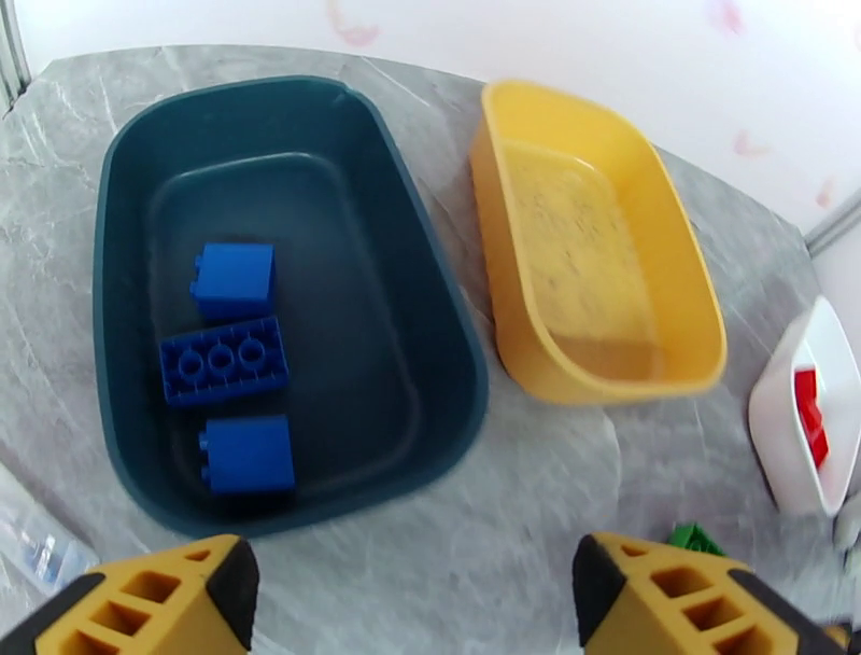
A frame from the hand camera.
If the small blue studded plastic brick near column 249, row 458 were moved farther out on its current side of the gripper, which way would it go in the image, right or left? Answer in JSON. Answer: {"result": "left"}
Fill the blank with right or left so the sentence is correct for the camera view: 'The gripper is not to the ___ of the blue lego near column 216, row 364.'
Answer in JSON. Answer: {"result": "left"}
